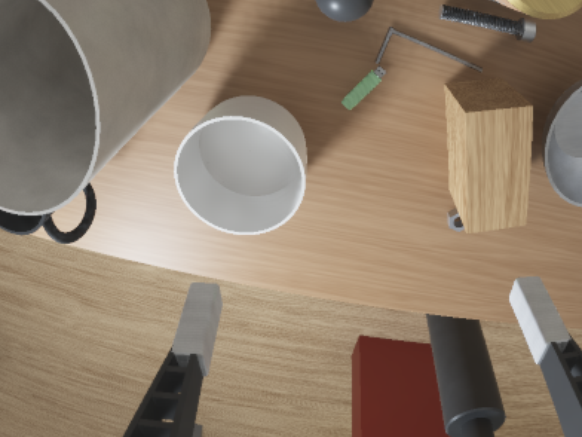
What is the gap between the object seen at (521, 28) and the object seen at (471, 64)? 2.2 centimeters.
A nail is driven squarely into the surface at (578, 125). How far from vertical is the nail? 0 degrees.
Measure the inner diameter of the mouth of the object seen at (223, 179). 9.7 centimeters.
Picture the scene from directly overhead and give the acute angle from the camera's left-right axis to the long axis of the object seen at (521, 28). 5 degrees.
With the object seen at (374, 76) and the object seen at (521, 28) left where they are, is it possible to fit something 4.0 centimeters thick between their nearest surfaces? Yes.
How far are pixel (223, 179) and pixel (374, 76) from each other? 16.1 centimeters.
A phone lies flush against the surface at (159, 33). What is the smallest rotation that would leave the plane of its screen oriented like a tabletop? 90 degrees.
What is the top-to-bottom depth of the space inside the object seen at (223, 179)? 5.3 centimeters.
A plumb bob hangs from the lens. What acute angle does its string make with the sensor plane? 56 degrees.
